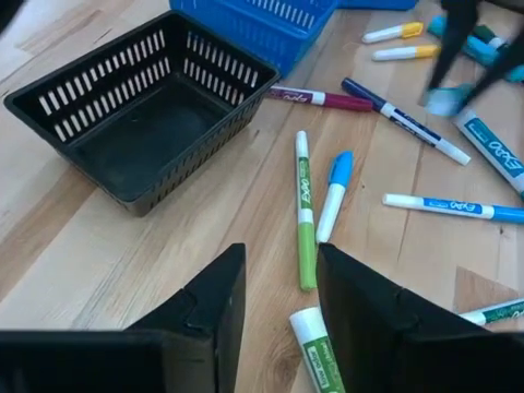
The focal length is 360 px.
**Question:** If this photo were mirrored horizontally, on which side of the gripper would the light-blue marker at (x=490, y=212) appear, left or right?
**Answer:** Left

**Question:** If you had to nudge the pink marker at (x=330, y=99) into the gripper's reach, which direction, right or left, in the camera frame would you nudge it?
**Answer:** Left

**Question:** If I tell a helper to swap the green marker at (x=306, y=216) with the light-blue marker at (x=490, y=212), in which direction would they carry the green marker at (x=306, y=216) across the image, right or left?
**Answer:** Right

